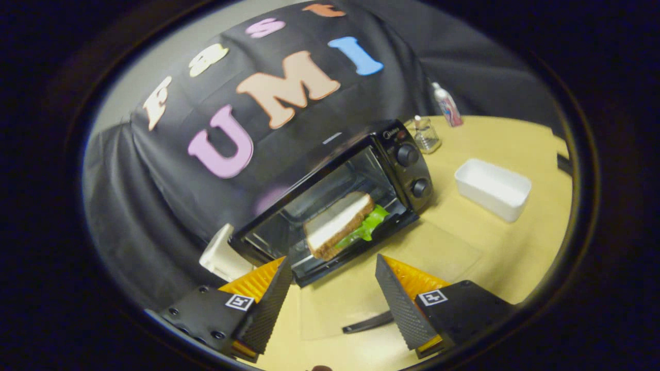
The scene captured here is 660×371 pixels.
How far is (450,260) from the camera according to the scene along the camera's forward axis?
184 millimetres

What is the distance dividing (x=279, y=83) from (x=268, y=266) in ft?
2.40

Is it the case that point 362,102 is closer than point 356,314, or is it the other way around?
point 356,314

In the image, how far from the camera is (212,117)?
0.52m

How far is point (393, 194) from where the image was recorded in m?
0.26

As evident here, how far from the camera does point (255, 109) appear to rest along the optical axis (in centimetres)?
55.2

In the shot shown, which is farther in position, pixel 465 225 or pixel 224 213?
pixel 224 213

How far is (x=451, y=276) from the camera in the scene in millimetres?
163

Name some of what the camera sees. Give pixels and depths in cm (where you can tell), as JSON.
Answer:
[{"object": "door", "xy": [412, 252], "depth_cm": 23.8}, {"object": "black toaster oven", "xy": [356, 180]}]

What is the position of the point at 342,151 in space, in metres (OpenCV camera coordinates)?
(0.011, -0.060, 0.210)

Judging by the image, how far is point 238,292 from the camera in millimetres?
73

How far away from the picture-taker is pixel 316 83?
0.57 metres

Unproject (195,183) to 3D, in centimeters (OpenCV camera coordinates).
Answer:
(-66.5, -4.7, 60.9)

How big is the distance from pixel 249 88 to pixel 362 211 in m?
0.70

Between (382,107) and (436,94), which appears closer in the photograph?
(436,94)

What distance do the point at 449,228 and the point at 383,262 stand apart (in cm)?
18.5

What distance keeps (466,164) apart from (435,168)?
129mm

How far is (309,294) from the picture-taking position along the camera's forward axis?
0.876 feet
